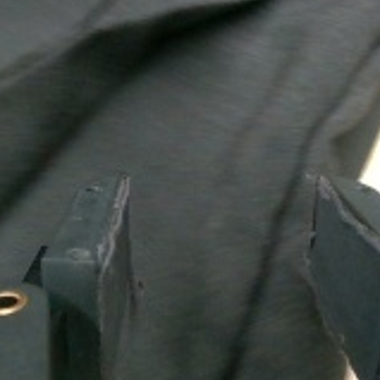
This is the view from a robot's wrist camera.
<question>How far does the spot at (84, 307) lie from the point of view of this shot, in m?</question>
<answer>0.07 m.</answer>
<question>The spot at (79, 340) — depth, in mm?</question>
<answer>73 mm.</answer>
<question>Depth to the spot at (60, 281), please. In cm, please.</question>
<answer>7 cm.</answer>
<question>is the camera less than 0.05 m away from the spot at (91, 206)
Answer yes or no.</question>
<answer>No.</answer>
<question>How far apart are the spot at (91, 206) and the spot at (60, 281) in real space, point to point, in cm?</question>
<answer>2 cm.</answer>
